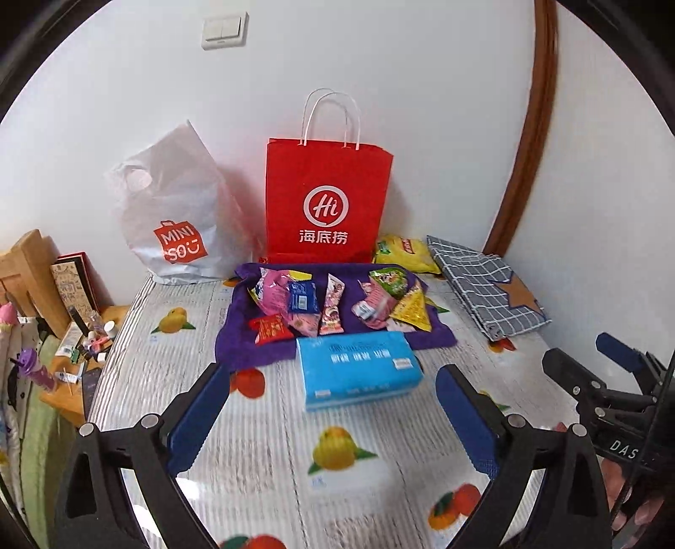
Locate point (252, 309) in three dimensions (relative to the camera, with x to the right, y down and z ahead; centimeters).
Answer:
(-13.3, 2.6, 42.1)

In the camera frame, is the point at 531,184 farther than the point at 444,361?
Yes

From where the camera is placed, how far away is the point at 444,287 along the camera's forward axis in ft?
1.886

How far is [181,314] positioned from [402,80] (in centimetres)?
64.6

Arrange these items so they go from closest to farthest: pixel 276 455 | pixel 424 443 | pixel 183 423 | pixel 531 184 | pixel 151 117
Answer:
pixel 183 423 < pixel 276 455 < pixel 424 443 < pixel 151 117 < pixel 531 184

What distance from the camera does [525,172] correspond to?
0.534m

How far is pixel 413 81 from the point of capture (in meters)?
0.400

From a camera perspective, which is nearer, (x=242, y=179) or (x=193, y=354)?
(x=193, y=354)

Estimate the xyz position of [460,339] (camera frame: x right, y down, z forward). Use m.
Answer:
(0.243, 0.087, 0.446)

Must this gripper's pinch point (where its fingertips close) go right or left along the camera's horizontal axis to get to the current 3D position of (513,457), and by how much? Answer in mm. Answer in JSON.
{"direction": "right", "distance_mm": 51}

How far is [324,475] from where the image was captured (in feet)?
0.799

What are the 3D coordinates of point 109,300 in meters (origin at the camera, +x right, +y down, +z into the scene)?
(-0.719, 0.024, 0.609)

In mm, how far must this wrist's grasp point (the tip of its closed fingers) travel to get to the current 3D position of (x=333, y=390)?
173

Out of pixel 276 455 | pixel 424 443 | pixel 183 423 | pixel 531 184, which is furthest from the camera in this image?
pixel 531 184

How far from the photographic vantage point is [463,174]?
574mm

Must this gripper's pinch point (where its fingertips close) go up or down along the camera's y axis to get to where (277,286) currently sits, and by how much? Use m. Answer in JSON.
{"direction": "up", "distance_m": 0.047}

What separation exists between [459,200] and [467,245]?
169 mm

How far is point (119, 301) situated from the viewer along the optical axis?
2.032ft

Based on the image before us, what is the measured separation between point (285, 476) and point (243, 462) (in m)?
0.052

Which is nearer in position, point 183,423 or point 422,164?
point 183,423

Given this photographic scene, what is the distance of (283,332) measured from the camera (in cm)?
36.6

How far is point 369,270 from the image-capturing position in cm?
54.8

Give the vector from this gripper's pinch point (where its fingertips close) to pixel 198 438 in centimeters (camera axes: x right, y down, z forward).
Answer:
(-4.8, 1.8, -5.6)

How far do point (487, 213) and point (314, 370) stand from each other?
27.62 inches

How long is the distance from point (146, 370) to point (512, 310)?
29.00 inches

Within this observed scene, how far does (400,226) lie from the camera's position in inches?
25.74

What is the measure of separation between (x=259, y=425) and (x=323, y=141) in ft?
1.687
